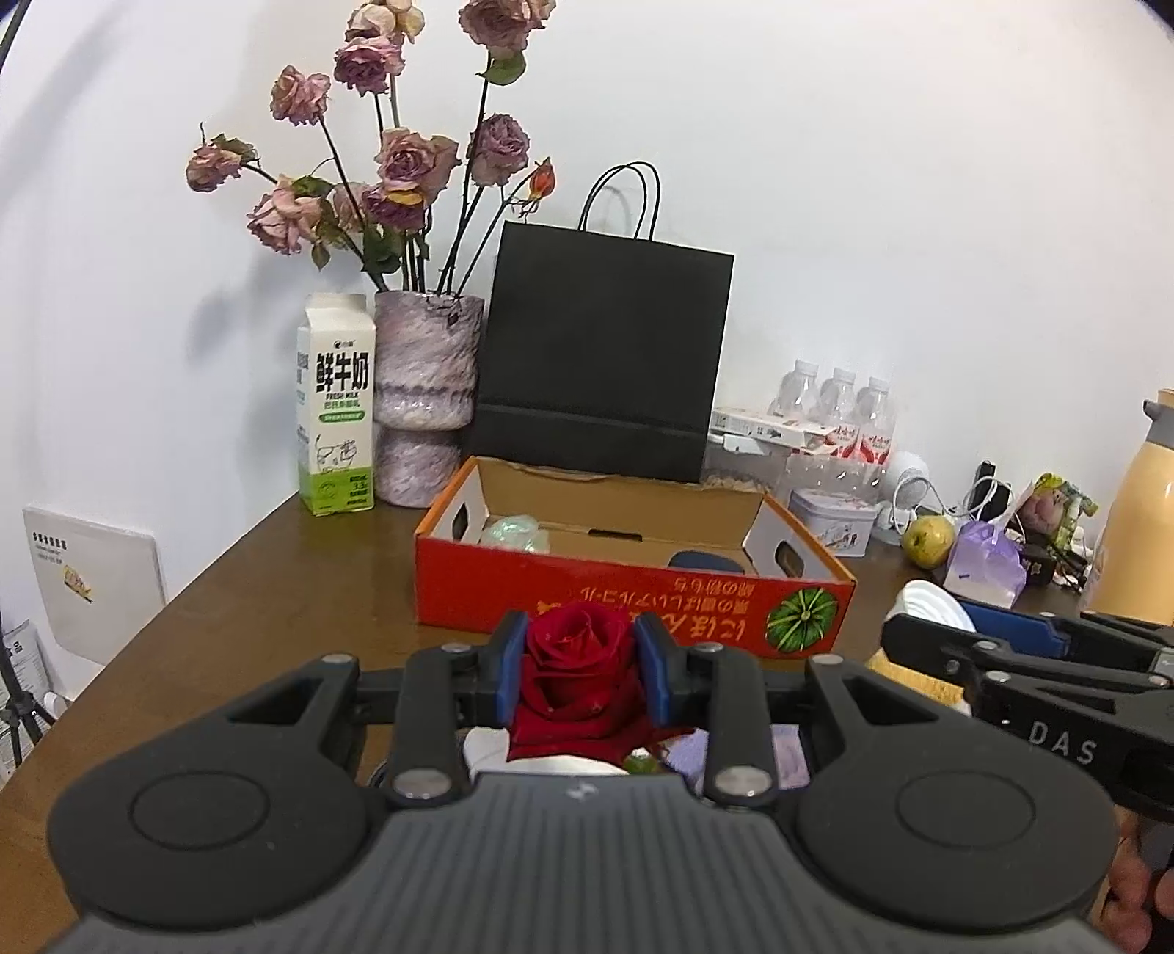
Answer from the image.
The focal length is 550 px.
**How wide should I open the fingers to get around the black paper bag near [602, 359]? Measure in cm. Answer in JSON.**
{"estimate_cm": 25.8}

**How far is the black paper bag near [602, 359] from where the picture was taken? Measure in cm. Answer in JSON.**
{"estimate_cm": 57.9}

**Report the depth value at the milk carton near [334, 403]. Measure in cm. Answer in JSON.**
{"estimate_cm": 52.4}

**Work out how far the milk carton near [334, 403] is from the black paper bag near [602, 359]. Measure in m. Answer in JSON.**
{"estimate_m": 0.289}

